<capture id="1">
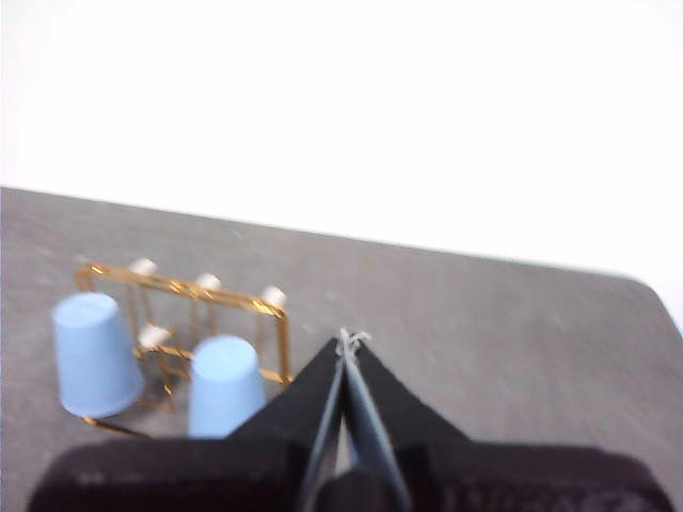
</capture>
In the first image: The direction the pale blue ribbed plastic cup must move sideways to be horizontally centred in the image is right.
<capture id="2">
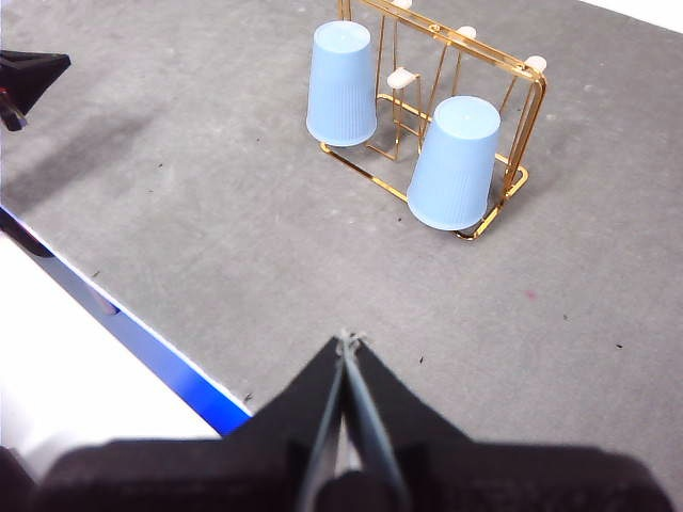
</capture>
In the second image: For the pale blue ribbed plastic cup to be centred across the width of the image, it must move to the left.
